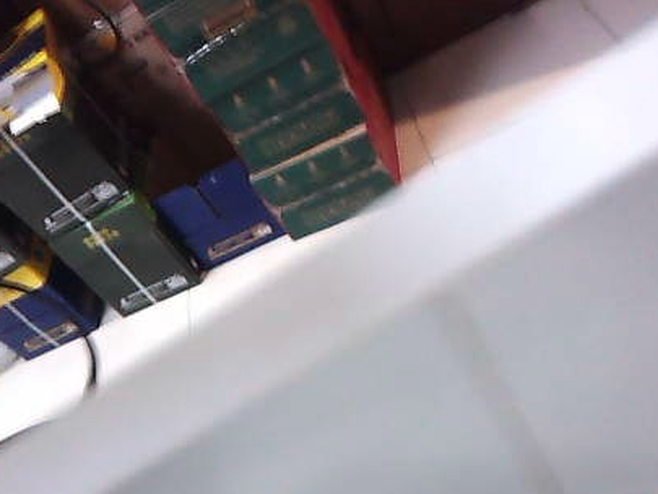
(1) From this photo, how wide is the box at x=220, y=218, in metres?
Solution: 0.166 m, roughly.
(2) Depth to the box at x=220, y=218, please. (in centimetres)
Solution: Estimated at 131.7 cm.
